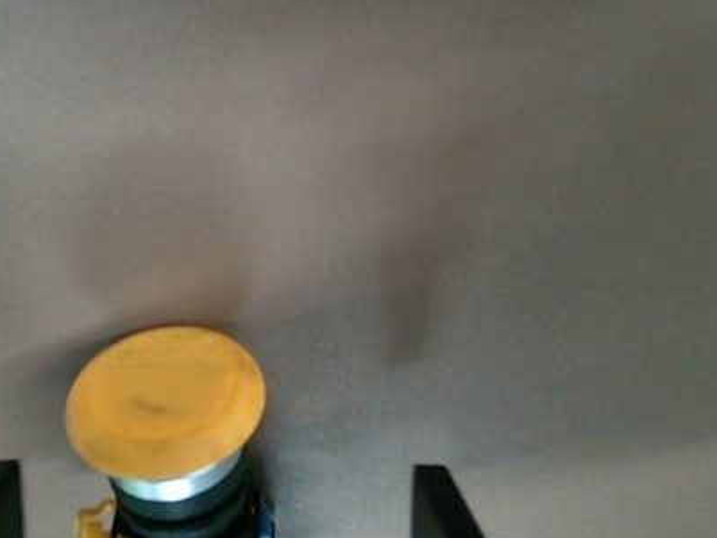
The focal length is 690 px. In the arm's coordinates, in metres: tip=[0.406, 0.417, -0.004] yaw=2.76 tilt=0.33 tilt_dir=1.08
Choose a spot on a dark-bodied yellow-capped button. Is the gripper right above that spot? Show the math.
Dark-bodied yellow-capped button: at (167, 401)
Going straight down, the gripper lands at: (225, 483)
Error right in the image ≈ -0.009 m
Error up in the image ≈ 0.036 m
Image right, in the arm's axes = (cos(yaw), sin(yaw)) = (cos(2.76), sin(2.76)) = (-0.928, 0.372)
Image up, in the arm's axes = (-sin(yaw), cos(yaw)) = (-0.372, -0.928)
Move = error right × image right + error up × image up = -0.009 × (-0.928, 0.372) + 0.036 × (-0.372, -0.928) = (-0.005, -0.037) m
Goal = tip + move = (0.406, 0.417) + (-0.005, -0.037) = (0.401, 0.380) m
Distance to move = √((-0.005)² + (-0.037)²) = 0.037 m
Lined up (within 0.02 m)? 0.037 ≥ 0.02, so no
